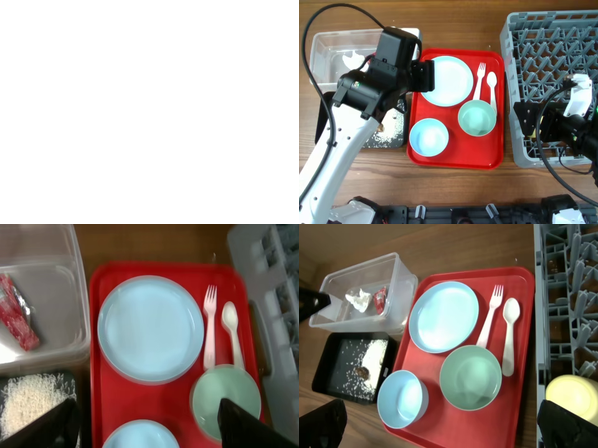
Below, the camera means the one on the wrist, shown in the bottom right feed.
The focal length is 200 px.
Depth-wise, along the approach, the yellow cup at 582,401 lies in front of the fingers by 107 mm.
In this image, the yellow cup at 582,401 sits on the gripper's right.
